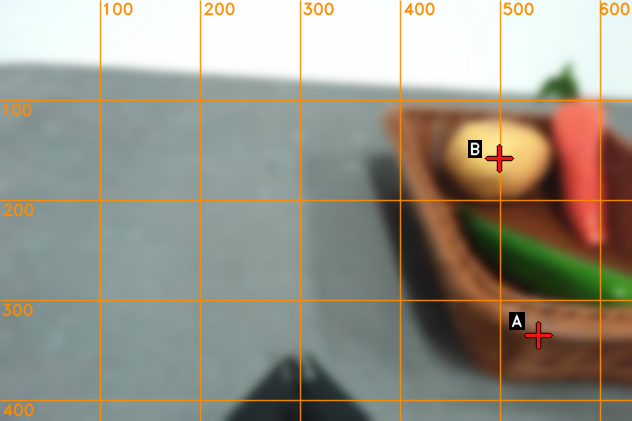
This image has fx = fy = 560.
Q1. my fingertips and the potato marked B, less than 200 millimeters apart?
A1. no

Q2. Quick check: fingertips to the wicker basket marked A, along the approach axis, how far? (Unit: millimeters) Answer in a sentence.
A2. The wicker basket marked A lies ahead of the gripper tips, along the gripper axis, by 105 millimeters.

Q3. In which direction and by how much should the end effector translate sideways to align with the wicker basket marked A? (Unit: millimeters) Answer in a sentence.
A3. The left/right displacement of the wicker basket marked A relative to the tool tip is 104 millimeters right.

